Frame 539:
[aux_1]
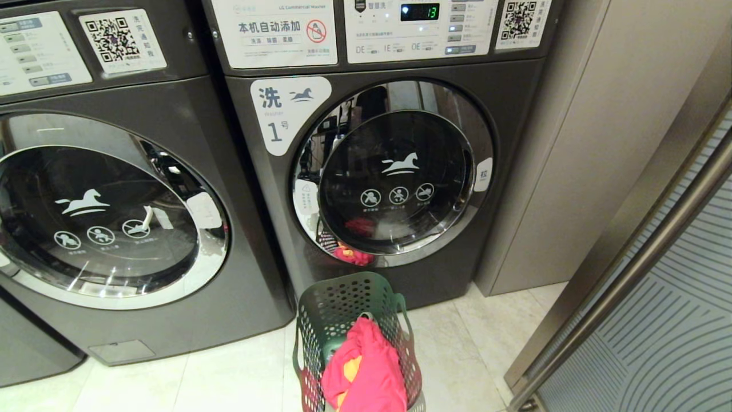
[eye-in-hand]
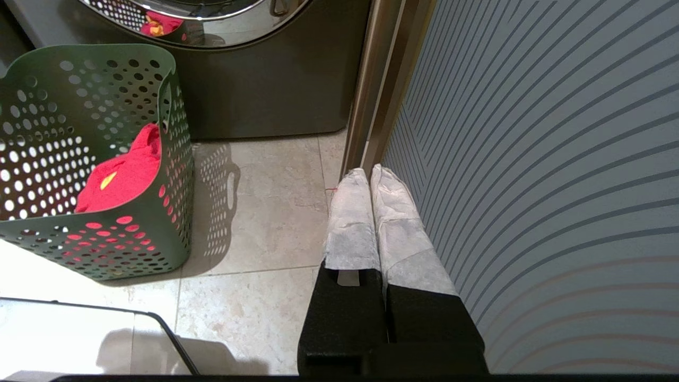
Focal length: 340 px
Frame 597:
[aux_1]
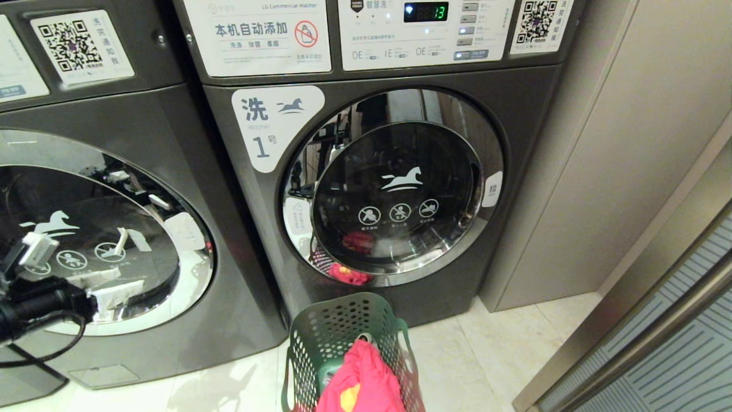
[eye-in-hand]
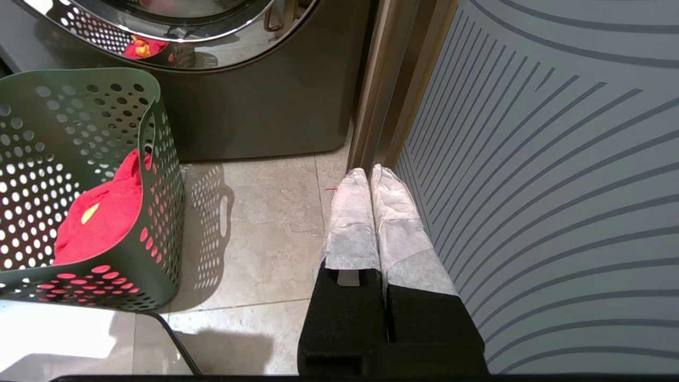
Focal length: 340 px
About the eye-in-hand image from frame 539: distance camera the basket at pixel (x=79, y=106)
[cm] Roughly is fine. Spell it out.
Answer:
Seventy-five centimetres.
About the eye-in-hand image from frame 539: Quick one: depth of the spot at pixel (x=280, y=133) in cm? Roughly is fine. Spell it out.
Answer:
One hundred one centimetres.
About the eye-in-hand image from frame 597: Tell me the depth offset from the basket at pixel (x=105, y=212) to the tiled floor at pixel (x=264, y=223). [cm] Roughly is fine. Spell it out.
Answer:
Twenty-four centimetres.
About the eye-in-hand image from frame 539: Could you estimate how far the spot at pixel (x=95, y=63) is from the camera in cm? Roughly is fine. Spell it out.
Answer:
Seventy centimetres.
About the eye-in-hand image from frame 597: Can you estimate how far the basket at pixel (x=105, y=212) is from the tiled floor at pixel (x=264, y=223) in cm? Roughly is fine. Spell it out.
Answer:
Thirty-four centimetres.
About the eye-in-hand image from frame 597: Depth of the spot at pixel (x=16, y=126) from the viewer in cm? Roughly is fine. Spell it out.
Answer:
Sixty-two centimetres.
